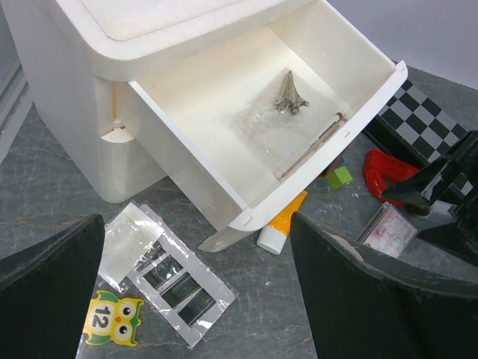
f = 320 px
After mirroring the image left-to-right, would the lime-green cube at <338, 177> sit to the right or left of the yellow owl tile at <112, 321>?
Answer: left
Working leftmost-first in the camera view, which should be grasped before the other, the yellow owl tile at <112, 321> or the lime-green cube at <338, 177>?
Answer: the yellow owl tile
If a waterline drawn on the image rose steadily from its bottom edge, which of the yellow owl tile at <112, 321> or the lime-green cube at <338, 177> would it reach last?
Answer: the lime-green cube
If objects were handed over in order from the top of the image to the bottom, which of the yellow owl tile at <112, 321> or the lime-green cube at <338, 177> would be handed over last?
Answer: the yellow owl tile
